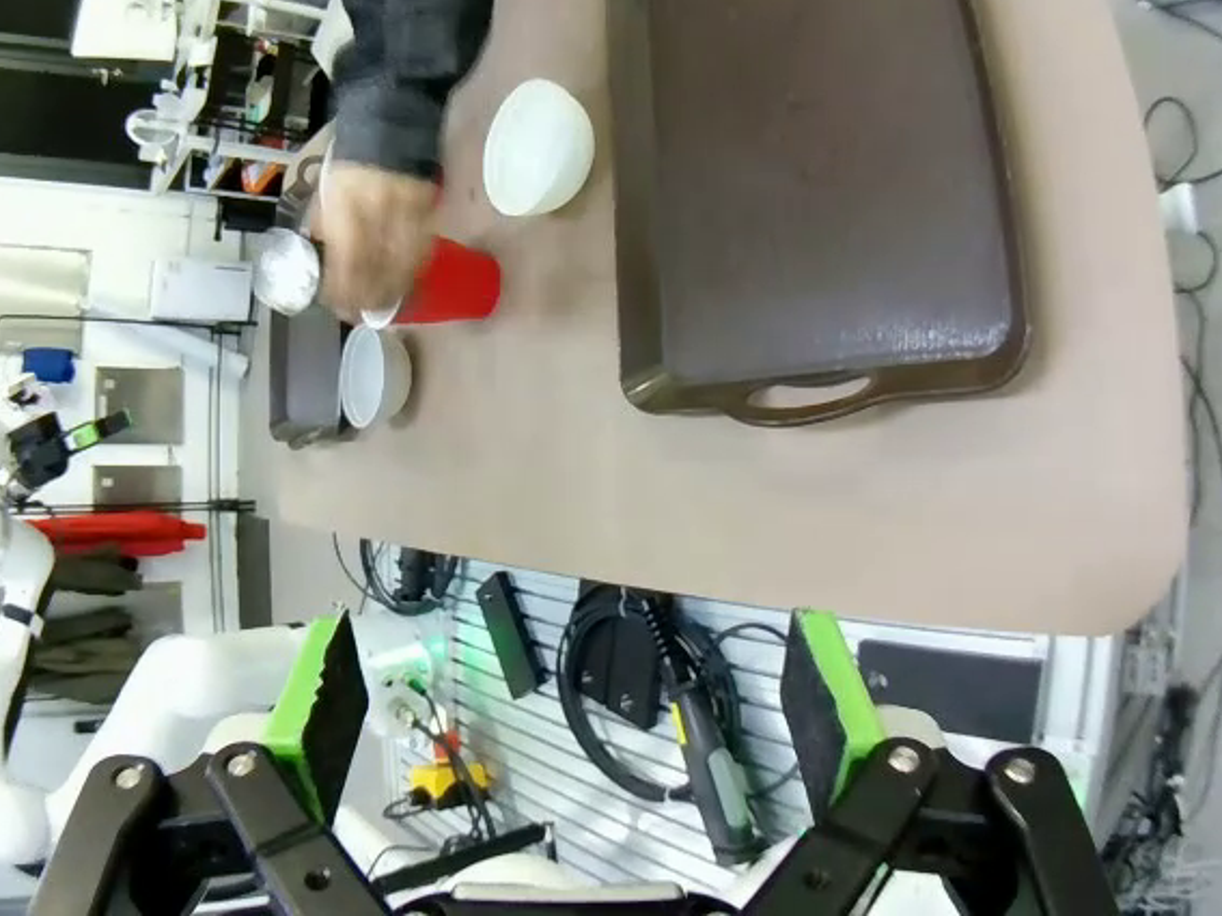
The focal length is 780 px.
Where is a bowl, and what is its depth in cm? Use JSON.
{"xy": [539, 145], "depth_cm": 59.5}
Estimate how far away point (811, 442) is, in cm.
45.3
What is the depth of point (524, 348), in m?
0.679
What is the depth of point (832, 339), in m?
0.437
